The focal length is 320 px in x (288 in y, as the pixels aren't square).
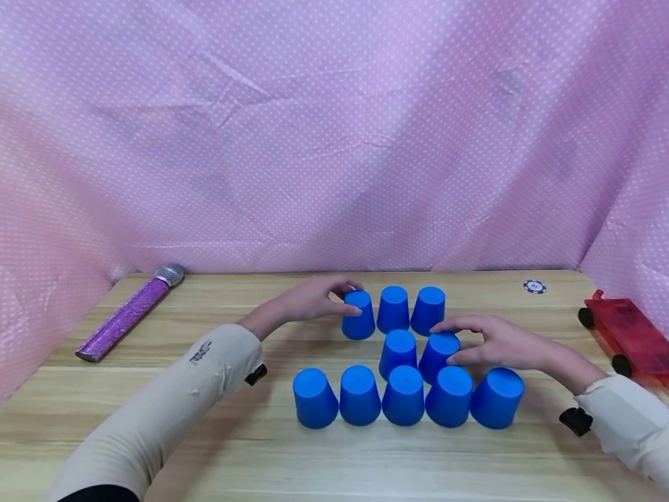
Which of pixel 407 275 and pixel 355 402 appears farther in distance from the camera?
pixel 407 275

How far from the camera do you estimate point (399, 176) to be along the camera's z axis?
0.530 metres

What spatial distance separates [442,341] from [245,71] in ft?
1.744

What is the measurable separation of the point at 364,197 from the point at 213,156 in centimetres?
27.7

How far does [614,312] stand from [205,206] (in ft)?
2.482

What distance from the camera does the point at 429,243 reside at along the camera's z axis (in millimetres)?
645

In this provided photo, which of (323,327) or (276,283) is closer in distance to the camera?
(323,327)

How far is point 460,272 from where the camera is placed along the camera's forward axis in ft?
2.235

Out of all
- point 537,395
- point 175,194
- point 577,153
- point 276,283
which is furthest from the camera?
point 276,283

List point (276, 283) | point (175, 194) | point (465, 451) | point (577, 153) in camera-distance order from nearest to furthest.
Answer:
point (465, 451) → point (577, 153) → point (175, 194) → point (276, 283)

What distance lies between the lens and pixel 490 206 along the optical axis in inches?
21.76

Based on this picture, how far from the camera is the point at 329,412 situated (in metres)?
0.440

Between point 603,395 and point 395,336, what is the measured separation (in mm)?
240

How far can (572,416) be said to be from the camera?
1.228 feet

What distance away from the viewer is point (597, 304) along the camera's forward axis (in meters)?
0.518

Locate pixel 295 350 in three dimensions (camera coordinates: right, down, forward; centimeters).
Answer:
(-6.6, 18.9, 56.1)

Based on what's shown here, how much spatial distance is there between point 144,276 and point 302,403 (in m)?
0.525

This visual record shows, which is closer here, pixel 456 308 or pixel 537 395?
pixel 537 395

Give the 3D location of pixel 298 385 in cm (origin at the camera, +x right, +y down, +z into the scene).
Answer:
(-4.5, 19.1, 41.5)

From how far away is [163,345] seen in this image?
59.8 cm

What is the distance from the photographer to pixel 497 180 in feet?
1.731

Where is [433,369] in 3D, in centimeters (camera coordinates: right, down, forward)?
(14.1, 18.7, 45.1)

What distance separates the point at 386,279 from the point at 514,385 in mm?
338
